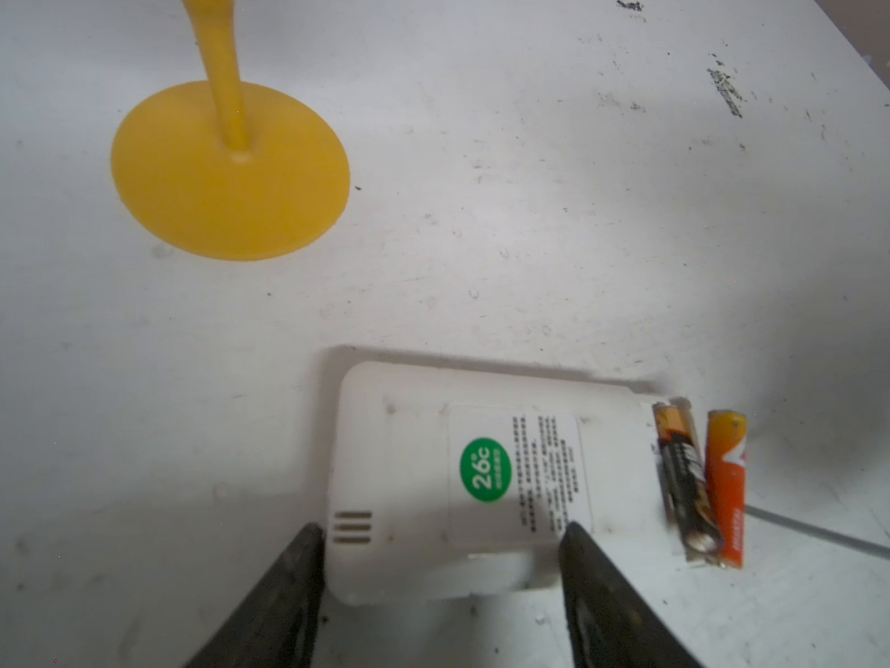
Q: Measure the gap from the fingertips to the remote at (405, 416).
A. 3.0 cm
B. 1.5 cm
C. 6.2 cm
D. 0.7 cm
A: A
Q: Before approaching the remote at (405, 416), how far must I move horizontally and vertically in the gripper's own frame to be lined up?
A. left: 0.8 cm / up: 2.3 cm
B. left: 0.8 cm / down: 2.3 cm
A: A
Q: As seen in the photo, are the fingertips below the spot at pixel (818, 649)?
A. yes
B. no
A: B
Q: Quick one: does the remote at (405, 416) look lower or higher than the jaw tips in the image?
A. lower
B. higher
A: B
